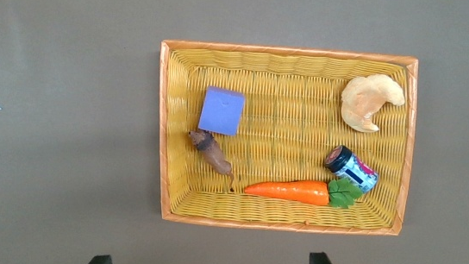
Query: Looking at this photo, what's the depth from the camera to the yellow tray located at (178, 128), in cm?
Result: 54.1 cm
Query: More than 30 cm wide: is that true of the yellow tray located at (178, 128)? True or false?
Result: true
